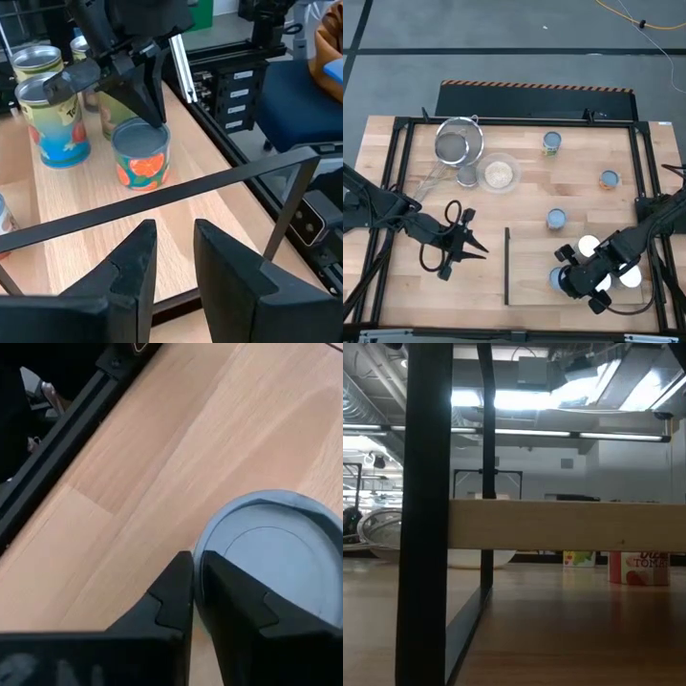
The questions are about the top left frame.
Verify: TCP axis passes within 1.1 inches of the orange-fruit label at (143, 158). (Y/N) N
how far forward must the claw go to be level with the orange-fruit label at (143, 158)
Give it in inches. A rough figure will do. 8 inches
